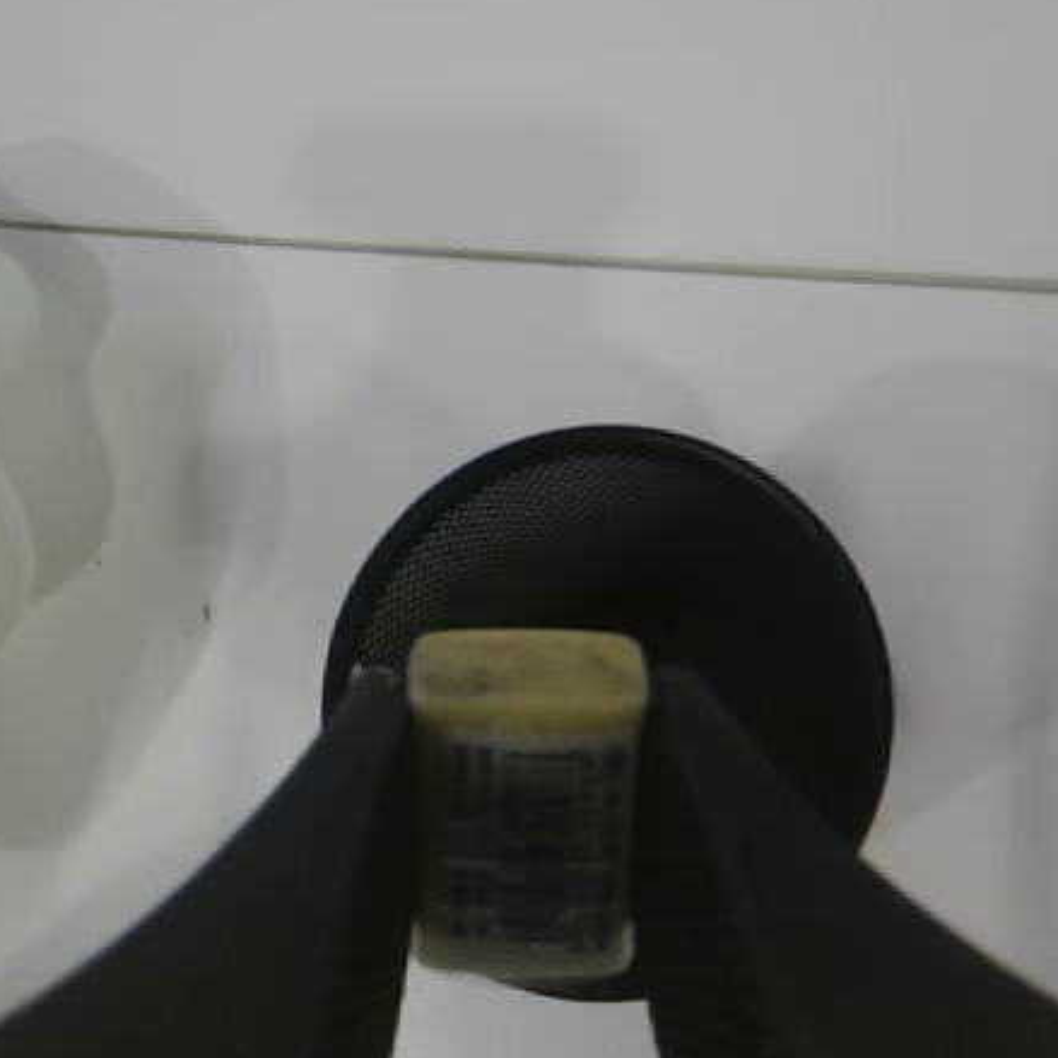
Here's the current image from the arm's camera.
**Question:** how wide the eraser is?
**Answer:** 1.9 cm

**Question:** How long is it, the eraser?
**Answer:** 3.4 cm

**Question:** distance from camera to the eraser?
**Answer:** 10.8 cm

